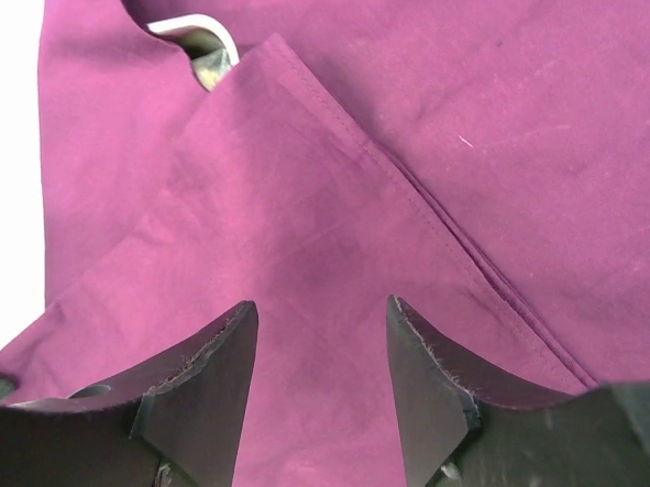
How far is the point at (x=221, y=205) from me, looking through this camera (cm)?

21.8cm

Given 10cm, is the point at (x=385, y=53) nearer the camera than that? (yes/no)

no

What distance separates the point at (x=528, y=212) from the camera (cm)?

19.1cm

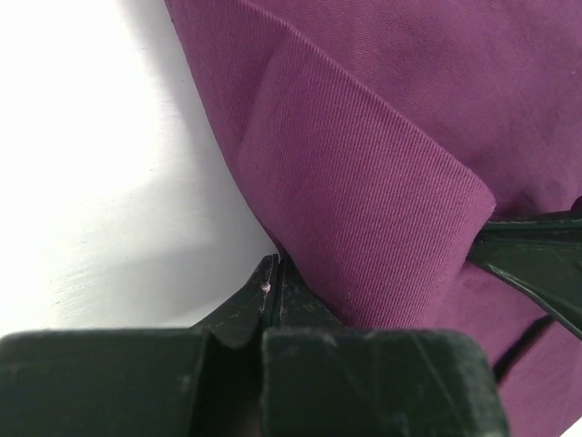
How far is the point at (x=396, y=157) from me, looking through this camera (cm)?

9.3cm

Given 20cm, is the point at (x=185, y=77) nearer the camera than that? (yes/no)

yes

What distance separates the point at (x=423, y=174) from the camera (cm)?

9.3cm

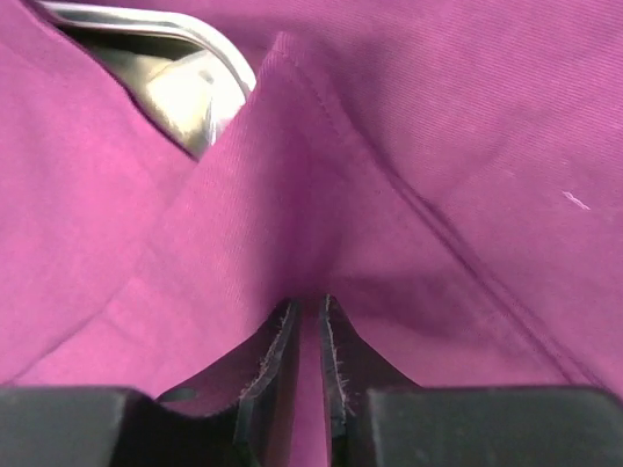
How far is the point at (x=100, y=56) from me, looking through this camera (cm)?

15.6cm

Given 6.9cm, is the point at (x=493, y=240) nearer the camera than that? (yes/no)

no

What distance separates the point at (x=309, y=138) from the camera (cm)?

13.4cm

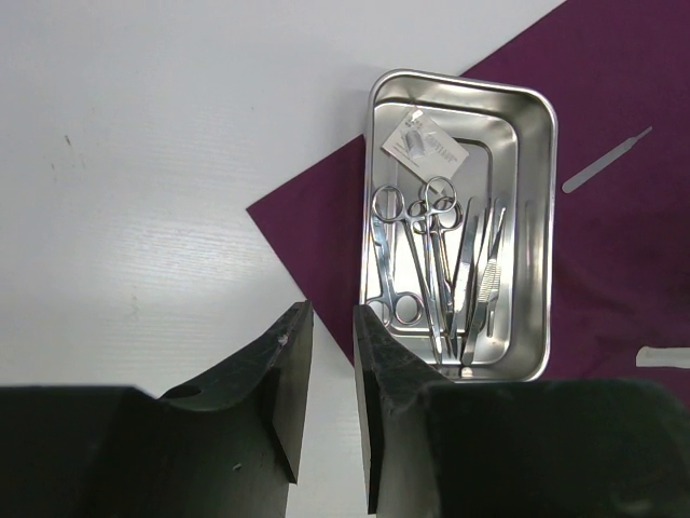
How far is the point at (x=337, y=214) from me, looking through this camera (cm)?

35.1cm

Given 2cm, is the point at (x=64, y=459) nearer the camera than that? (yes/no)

no

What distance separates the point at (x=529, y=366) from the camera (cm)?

34.2cm

